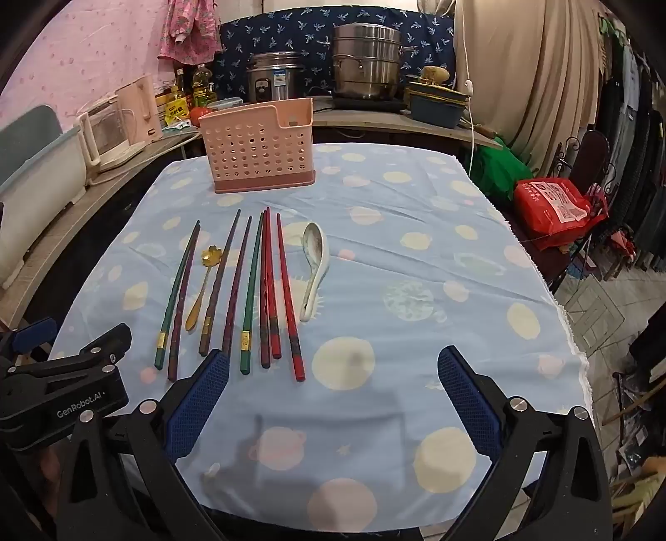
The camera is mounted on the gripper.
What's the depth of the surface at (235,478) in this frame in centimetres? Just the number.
13.5
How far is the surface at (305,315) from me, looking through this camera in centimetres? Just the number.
23.5
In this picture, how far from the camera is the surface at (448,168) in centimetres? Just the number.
50.2
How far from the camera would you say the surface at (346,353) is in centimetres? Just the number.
21.2
